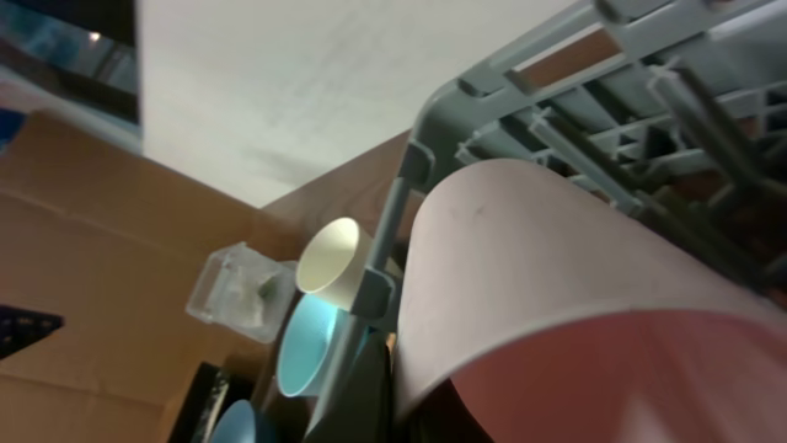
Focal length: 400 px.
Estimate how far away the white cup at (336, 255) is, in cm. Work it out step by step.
Actual size ≈ 7.2 cm
Edge pixels: (320, 296), (352, 219)
Size in pixels = sqrt((352 - 320)^2 + (296 - 219)^2) = 83 px
Depth = focal length * actual size / size in pixels = 400 * 7.2 / 83 = 34.7 cm
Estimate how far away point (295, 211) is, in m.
0.87
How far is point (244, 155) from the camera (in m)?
0.86
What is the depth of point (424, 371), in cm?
6.9
